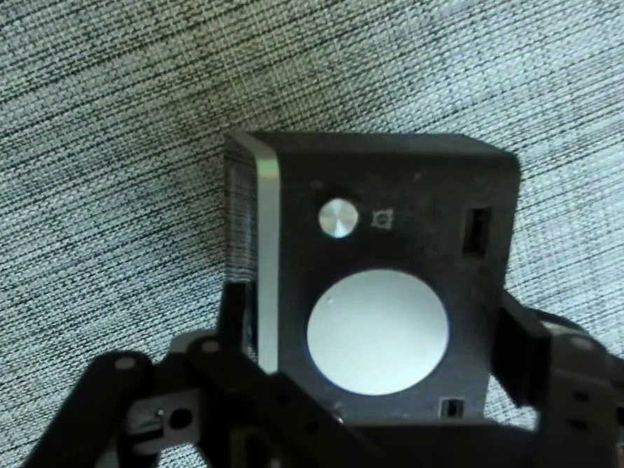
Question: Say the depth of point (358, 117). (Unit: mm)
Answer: 206 mm

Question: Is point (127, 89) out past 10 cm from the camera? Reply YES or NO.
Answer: YES

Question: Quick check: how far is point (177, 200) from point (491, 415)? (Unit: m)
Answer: 0.19 m

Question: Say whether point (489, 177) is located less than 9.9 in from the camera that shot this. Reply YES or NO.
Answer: YES

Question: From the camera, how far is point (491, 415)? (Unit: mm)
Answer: 271 mm

